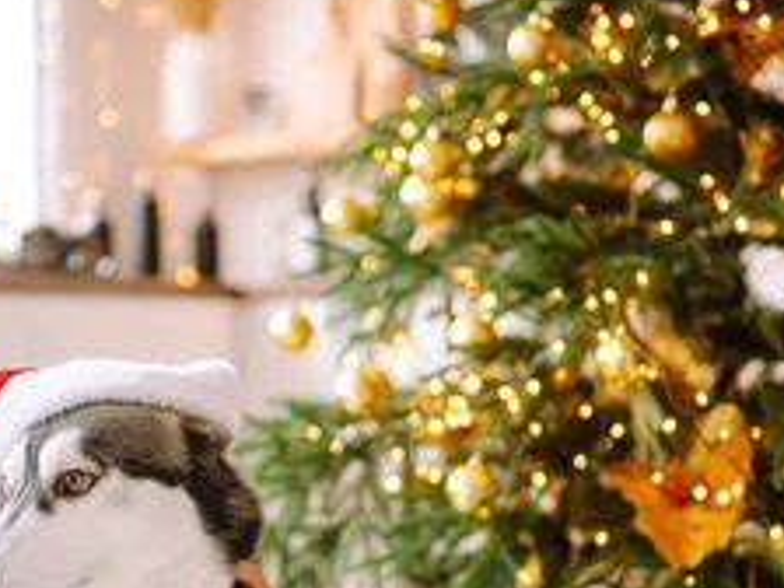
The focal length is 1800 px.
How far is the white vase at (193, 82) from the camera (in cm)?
524.2
